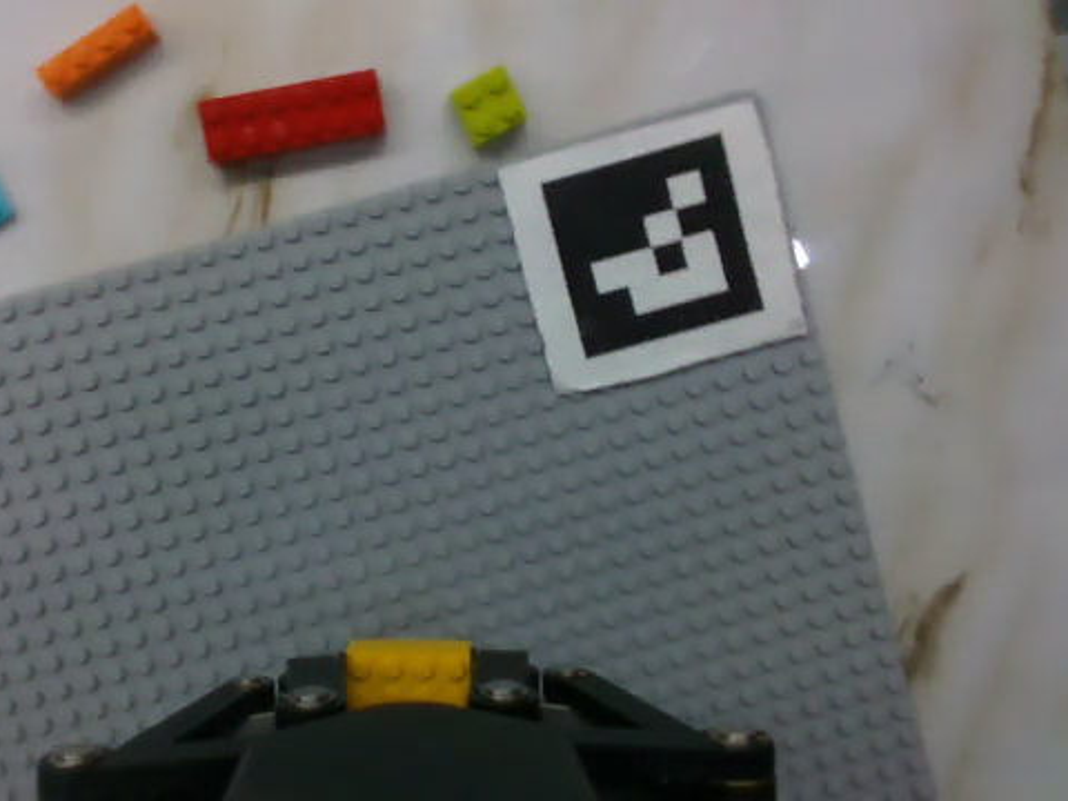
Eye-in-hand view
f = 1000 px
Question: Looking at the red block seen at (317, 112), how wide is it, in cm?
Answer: around 1.6 cm

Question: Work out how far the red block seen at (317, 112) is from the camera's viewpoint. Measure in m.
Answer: around 0.266 m

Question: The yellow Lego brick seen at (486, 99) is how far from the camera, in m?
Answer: around 0.268 m

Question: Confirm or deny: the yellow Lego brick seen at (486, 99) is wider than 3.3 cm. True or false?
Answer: false

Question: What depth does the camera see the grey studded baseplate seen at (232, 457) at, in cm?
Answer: around 27.7 cm

